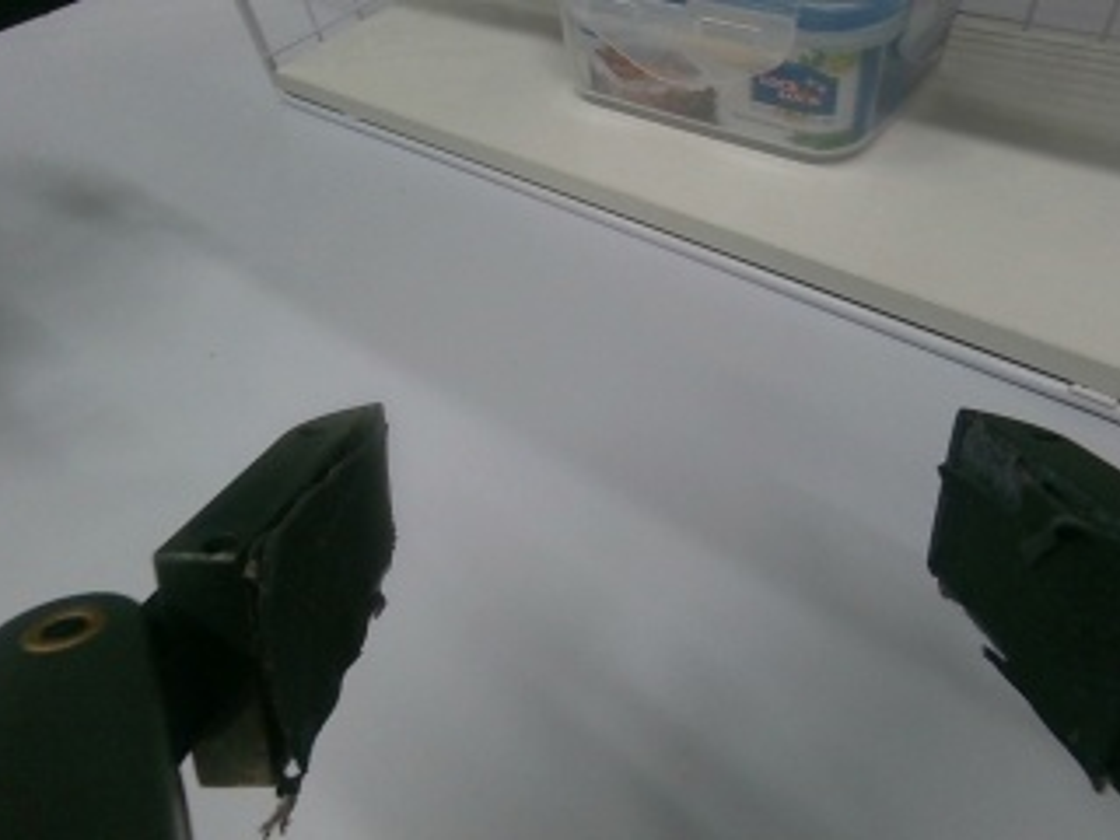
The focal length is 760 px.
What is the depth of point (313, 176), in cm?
29.8
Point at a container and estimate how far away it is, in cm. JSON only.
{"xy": [775, 75], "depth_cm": 21.8}
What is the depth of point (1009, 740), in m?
0.138
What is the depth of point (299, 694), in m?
0.073
